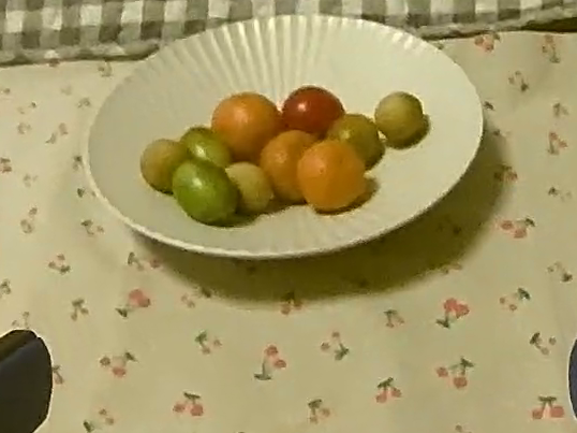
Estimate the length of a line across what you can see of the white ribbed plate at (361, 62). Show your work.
Real size ≈ 21.2 cm
Opposite edges: (88, 136), (481, 136)
Size in pixels = 481 - 88 = 393 px
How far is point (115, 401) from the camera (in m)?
0.336
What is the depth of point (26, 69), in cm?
55.7
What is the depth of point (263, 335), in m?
0.361
